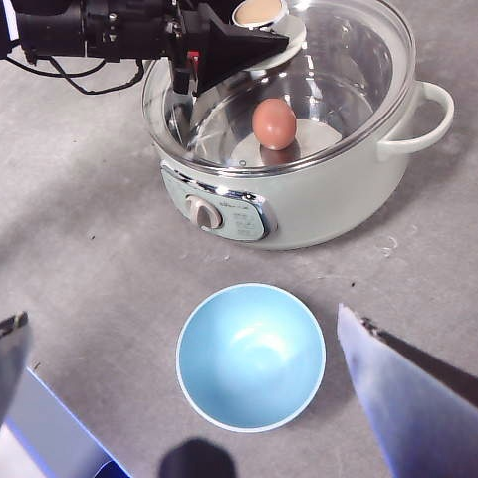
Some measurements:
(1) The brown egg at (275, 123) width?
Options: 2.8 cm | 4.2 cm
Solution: 4.2 cm
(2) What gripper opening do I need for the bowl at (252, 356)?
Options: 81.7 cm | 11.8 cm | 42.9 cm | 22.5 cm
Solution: 11.8 cm
